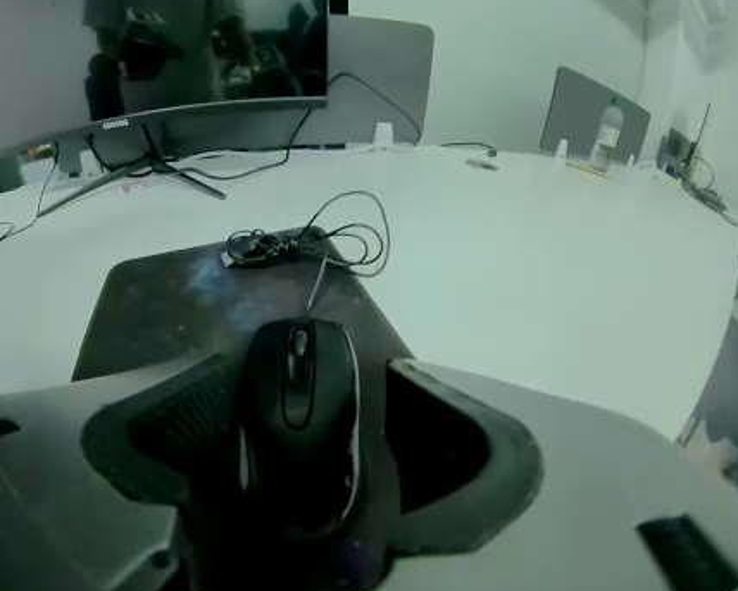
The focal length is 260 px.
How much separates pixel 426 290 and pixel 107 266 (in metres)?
0.282

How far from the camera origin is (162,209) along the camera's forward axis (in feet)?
0.792

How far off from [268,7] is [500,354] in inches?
16.36

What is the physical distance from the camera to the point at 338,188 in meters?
0.322

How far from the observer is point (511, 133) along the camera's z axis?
2.296 feet

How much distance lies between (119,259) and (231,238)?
0.378ft

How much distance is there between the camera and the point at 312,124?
410 millimetres

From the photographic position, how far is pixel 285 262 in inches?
7.95

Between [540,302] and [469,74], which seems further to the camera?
[469,74]

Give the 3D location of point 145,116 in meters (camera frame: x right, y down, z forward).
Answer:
(-0.289, -0.229, 0.209)

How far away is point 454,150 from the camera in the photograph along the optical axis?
53.7 centimetres

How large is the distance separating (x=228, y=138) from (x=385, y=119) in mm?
311

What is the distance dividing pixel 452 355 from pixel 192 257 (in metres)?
0.213

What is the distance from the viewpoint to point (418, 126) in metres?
0.474

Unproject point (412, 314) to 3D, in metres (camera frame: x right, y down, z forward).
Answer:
(0.030, 0.013, 0.185)

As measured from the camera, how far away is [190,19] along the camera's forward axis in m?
0.150

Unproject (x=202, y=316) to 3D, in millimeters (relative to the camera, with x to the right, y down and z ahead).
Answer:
(-108, 18, 152)

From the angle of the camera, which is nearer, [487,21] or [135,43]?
[135,43]

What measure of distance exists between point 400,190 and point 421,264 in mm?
159

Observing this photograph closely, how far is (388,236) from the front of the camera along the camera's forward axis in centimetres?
25.1

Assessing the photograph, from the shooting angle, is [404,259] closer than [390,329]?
No
